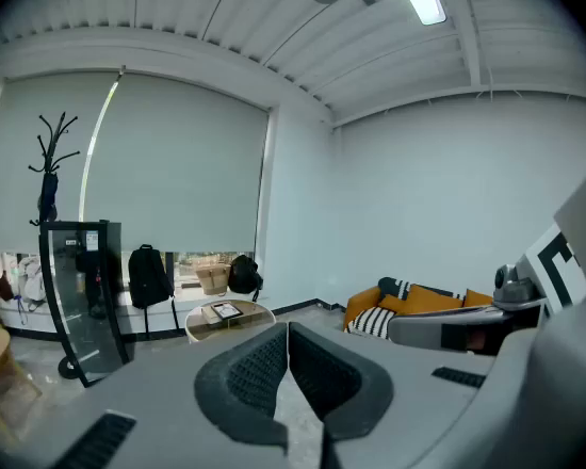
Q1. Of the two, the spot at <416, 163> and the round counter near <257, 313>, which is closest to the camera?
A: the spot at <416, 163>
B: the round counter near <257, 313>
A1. B

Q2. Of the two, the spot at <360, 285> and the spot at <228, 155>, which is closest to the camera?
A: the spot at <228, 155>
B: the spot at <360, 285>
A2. A

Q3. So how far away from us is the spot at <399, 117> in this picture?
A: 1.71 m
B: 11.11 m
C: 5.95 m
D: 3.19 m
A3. A

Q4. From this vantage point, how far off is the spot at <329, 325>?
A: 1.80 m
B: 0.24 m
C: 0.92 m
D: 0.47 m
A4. A

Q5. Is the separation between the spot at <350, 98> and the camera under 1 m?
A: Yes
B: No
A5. B

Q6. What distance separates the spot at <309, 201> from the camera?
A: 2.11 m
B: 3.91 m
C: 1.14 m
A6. A

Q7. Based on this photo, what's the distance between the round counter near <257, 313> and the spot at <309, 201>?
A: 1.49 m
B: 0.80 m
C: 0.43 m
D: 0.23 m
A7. A

